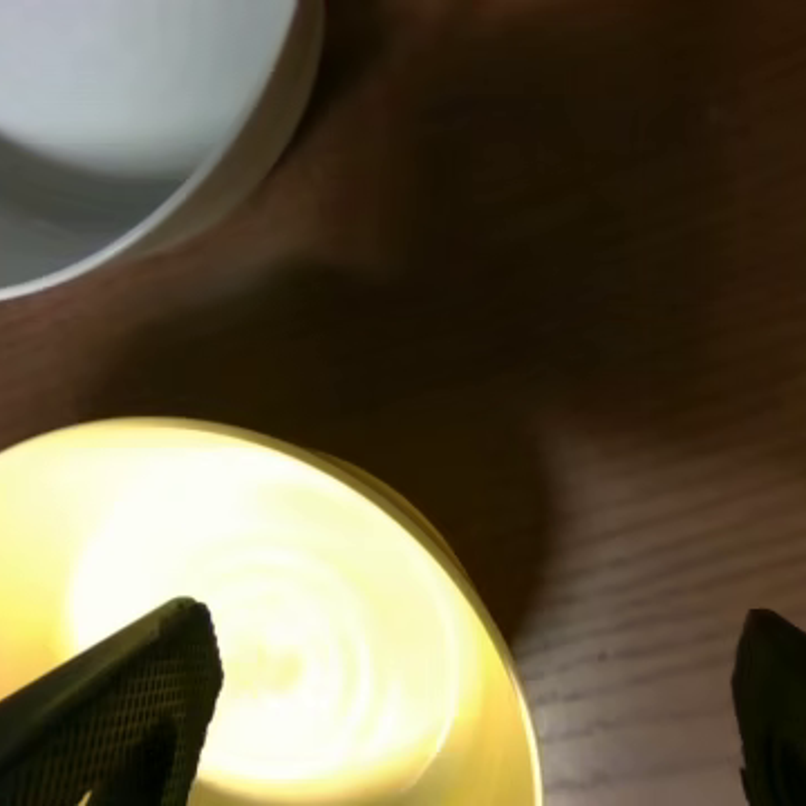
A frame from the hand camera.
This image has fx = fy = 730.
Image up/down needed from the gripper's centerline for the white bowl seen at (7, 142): up
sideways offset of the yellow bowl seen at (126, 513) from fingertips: left 7 cm
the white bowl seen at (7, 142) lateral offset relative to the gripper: left 10 cm
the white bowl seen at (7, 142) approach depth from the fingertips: 9 cm
